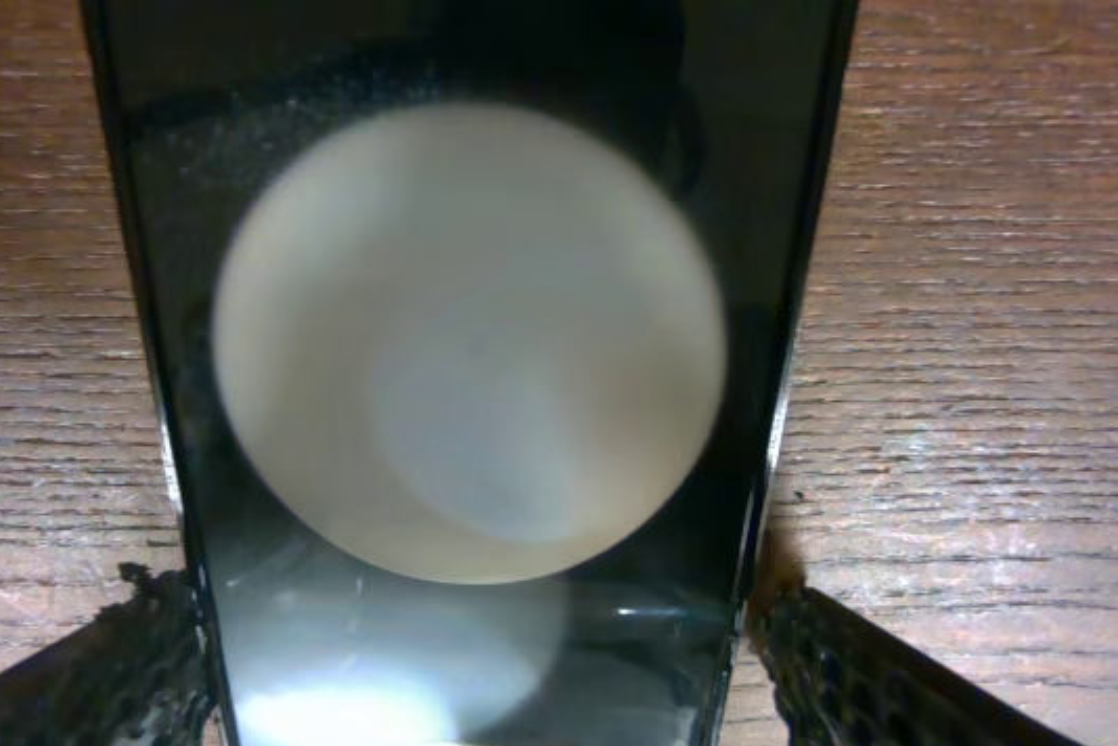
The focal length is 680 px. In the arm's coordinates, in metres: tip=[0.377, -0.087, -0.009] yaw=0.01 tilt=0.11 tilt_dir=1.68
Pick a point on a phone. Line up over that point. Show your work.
Phone: at (373, 661)
Going straight down, the gripper lands at: (500, 619)
Error right in the picture ≈ -0.017 m
Error up in the picture ≈ -0.003 m
Picture right, in the arm's axes = (cos(yaw), sin(yaw)) = (cos(0.01), sin(0.01)) = (1.000, 0.010)
Picture up, in the arm's axes = (-sin(yaw), cos(yaw)) = (-0.010, 1.000)
Move = error right * picture right + error up * picture up = -0.017 * (1.000, 0.010) + (-0.003) * (-0.010, 1.000) = (-0.017, -0.003) m
Goal = tip + move = (0.377, -0.087) + (-0.017, -0.003) = (0.360, -0.090) m
Length of the move = sqrt((-0.017)^2 + (-0.003)^2) = 0.017 m
Lined up already (within 0.02 m)? 0.017 < 0.02, so yes
